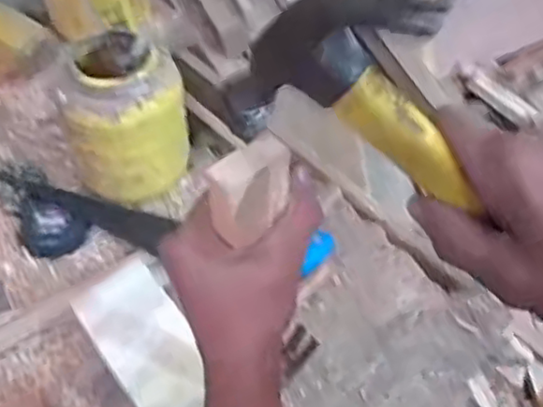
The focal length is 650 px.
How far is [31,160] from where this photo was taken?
3.336 feet

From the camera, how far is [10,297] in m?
0.888

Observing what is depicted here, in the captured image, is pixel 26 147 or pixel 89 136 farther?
pixel 26 147

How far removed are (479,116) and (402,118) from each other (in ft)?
4.145

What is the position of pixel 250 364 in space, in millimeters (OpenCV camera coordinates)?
(-11, 99, 424)

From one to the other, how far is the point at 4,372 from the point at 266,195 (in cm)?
56.6

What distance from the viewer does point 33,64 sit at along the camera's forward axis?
3.513 ft

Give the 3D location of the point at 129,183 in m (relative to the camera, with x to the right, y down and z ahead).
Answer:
(-0.187, -0.030, 0.926)

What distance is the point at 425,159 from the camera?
0.992ft

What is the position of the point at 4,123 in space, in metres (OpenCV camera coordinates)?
(-0.397, -0.126, 1.052)

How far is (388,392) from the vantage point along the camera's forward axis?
2.630ft

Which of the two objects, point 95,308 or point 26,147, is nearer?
point 95,308

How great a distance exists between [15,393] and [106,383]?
102 mm

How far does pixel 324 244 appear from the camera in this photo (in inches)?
34.00

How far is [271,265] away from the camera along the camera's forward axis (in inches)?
16.47

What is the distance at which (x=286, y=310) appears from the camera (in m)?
0.435

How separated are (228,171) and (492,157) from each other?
5.78 inches

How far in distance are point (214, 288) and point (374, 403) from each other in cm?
44.0

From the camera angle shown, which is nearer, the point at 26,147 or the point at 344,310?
the point at 344,310

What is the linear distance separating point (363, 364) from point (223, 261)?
45.0 cm

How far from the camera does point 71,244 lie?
36.65 inches
